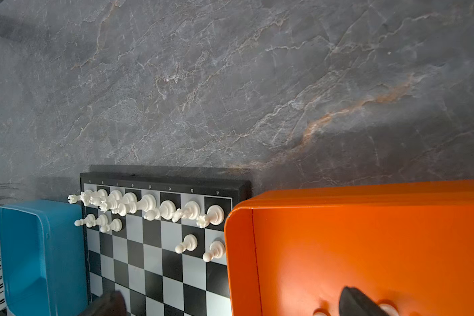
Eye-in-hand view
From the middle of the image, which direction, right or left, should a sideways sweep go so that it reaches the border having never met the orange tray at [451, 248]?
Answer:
Left
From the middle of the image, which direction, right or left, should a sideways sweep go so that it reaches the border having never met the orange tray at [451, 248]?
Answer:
Left
